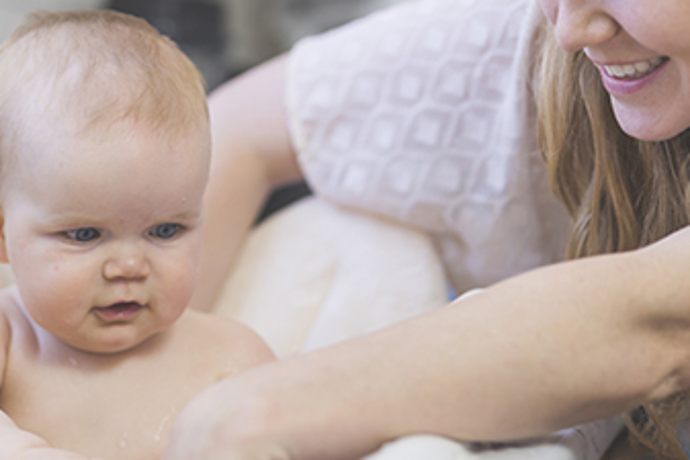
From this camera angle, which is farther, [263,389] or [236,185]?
[236,185]

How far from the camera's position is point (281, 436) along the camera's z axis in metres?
0.58

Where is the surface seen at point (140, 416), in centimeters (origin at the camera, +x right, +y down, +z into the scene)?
(-18, 17, 88)

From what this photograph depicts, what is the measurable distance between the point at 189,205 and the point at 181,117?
0.08 metres

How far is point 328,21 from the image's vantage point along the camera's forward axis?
120 inches

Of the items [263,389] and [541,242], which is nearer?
[263,389]

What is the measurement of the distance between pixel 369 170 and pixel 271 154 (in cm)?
13

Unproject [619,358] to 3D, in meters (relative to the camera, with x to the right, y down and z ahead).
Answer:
(0.17, 0.08, 0.65)

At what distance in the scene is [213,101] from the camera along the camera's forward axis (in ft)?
4.07

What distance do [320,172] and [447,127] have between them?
16 cm

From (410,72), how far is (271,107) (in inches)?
6.9

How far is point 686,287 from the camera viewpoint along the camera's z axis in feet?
2.19

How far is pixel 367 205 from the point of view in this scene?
119 cm

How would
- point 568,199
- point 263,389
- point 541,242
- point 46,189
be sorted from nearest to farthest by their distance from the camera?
point 263,389
point 46,189
point 568,199
point 541,242

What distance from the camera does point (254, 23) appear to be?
11.1 feet

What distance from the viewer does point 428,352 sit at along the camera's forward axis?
63cm

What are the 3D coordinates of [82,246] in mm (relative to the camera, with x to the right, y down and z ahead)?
(-221, 14, 831)

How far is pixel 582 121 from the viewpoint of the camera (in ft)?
3.01

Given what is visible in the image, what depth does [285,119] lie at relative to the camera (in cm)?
120

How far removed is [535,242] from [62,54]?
1.86 feet

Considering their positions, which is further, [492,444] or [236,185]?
[236,185]

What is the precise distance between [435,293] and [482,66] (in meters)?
0.26

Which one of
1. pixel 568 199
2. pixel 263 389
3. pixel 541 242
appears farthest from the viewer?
pixel 541 242
